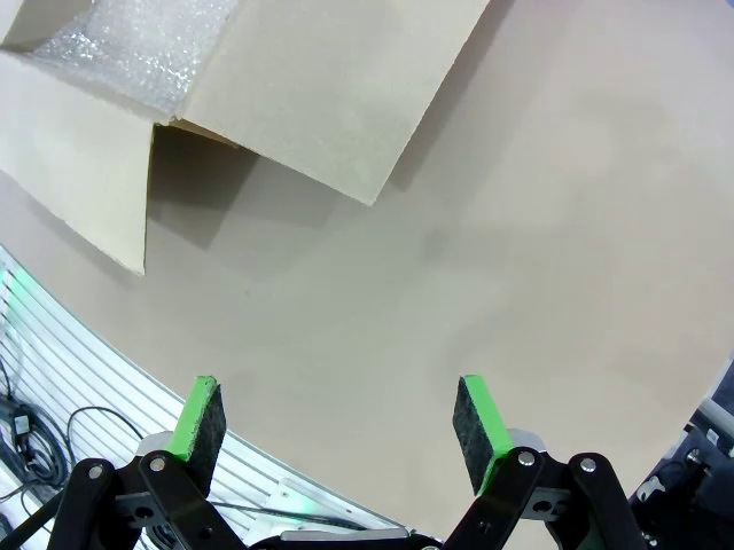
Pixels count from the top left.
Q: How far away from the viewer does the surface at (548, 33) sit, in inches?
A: 9.9
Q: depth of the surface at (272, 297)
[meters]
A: 0.312
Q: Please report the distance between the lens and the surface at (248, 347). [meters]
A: 0.321
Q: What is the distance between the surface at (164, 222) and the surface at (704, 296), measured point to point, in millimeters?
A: 455
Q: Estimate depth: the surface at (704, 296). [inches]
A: 10.4
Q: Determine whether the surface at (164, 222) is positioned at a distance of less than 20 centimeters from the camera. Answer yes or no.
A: No
